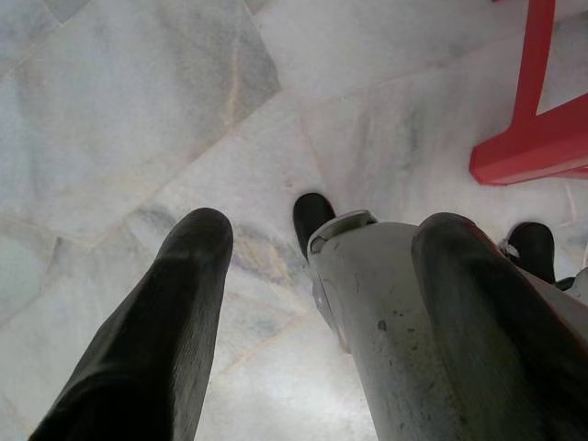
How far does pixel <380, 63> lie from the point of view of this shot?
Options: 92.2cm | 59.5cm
59.5cm
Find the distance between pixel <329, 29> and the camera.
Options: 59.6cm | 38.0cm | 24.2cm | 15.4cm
59.6cm
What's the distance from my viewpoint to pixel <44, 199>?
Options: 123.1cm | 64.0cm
64.0cm
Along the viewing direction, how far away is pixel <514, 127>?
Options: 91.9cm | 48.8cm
48.8cm
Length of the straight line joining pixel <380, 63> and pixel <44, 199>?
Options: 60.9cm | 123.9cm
60.9cm
